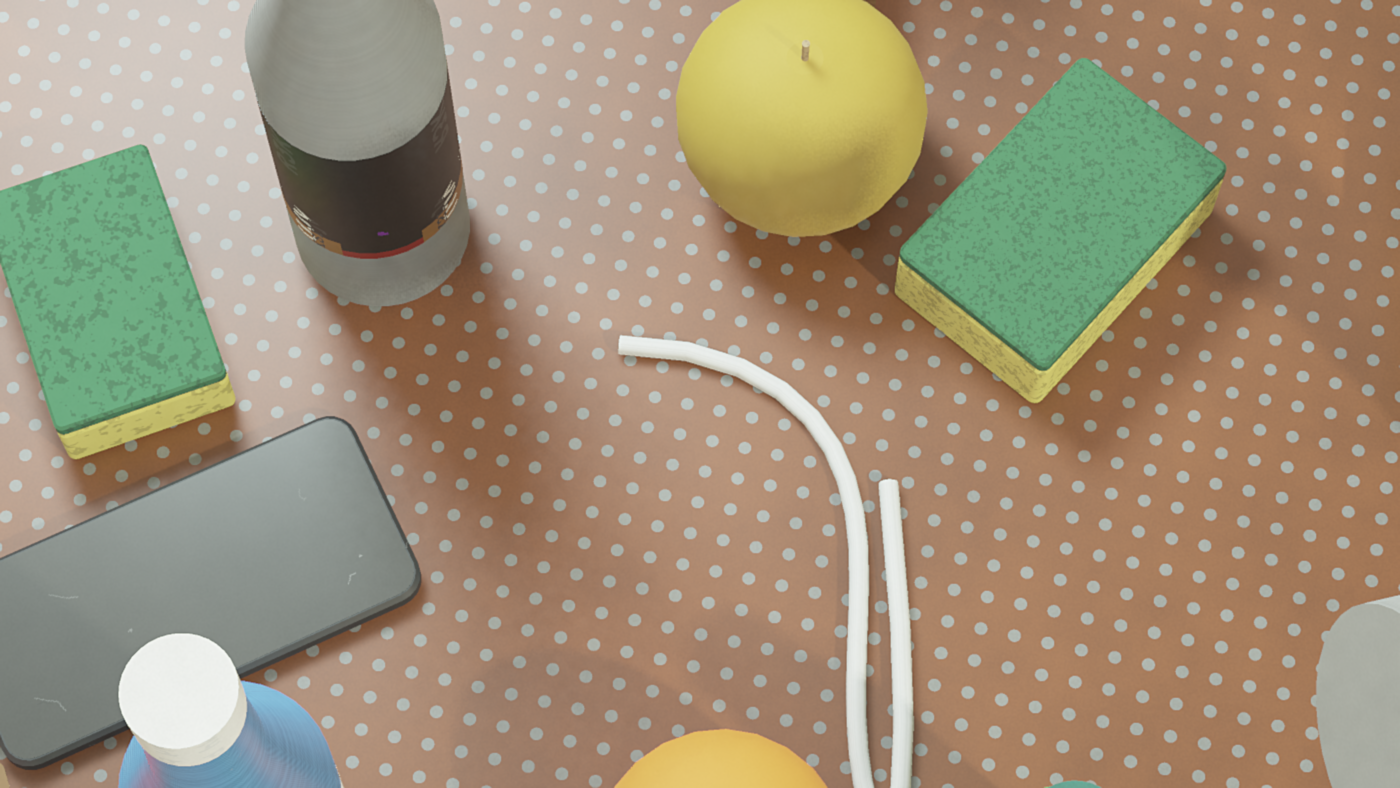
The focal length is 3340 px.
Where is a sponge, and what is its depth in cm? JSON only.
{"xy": [1058, 229], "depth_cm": 110.1}
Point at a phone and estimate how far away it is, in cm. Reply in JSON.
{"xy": [198, 567], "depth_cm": 108.6}
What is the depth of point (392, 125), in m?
1.009
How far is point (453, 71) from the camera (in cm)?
116.1
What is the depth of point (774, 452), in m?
1.110
